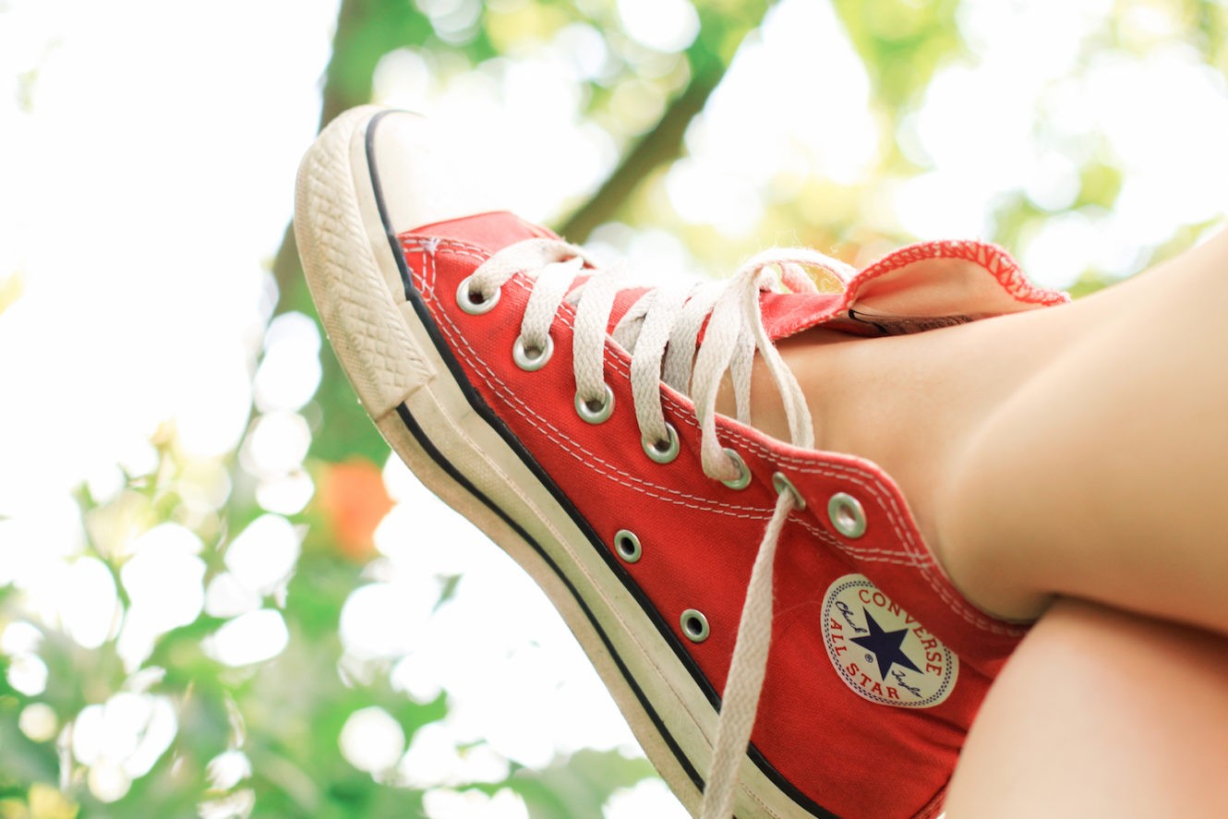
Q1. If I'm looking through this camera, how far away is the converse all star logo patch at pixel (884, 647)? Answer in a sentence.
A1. The converse all star logo patch at pixel (884, 647) lies at roughly 36.3 centimetres from the camera.

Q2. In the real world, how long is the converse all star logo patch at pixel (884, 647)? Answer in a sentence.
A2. From one end to the other, the converse all star logo patch at pixel (884, 647) is roughly 4.5 centimetres.

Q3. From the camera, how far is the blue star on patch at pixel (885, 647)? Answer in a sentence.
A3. Looking through the camera, the blue star on patch at pixel (885, 647) is about 36.3 centimetres away.

